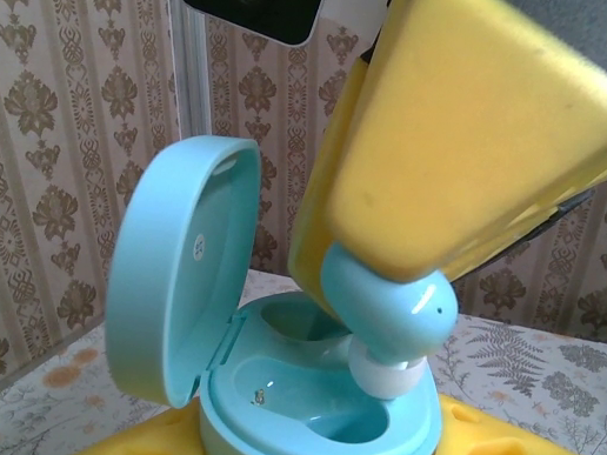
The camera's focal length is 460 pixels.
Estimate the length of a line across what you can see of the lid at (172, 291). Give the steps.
Real size ≈ 4.1 cm
Edges: (146, 398), (212, 137)
Size in the image = √((212 - 146)² + (398 - 137)²) = 269 px
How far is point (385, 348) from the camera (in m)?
0.064
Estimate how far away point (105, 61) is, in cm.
61.8
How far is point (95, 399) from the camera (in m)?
0.507
